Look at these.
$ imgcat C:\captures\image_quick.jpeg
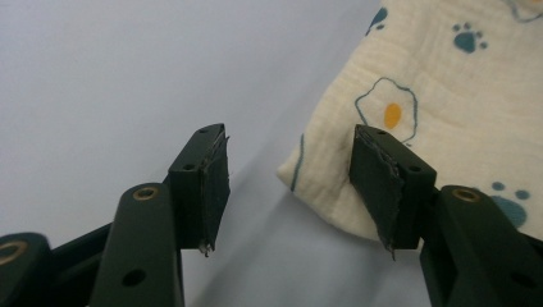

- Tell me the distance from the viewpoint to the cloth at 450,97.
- 4.9 inches
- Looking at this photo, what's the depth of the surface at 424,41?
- 4.7 inches
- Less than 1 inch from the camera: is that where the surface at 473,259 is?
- No
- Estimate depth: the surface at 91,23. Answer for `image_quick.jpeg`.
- 7.0 inches
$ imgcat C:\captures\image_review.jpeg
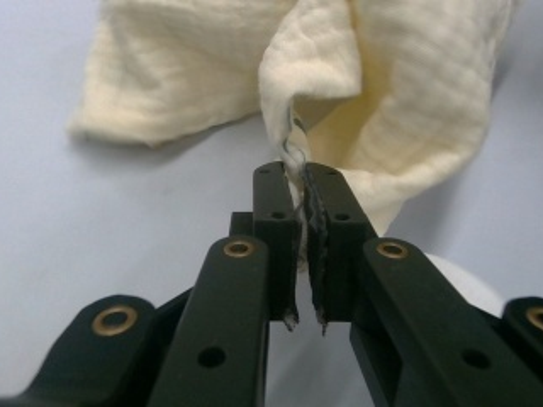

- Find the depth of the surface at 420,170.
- 4.7 inches
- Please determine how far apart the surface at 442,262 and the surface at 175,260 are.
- 3.9 inches
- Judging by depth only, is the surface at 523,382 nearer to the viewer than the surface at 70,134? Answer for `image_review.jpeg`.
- Yes
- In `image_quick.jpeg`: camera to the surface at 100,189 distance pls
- 4.9 inches
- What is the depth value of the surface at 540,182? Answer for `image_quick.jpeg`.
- 4.0 inches
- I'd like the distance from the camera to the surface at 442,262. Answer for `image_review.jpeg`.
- 5.4 inches
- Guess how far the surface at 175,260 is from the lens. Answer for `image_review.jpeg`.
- 5.3 inches
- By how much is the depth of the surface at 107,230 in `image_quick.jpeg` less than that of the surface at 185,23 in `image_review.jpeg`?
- 2.9 inches
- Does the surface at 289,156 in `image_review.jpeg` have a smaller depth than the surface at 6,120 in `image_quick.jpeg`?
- Yes
